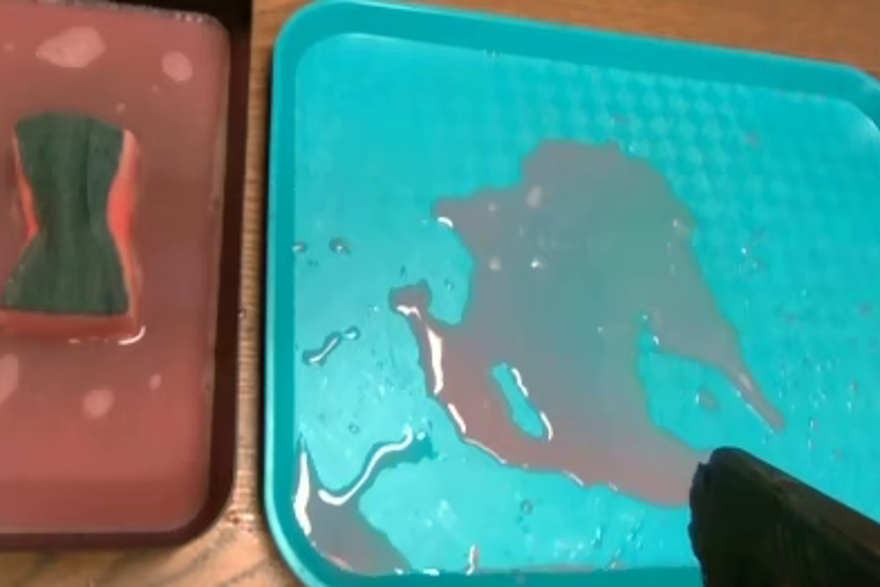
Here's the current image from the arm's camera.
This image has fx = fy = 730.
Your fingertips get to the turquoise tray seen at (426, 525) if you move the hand 35 mm right, 173 mm down and 144 mm forward.
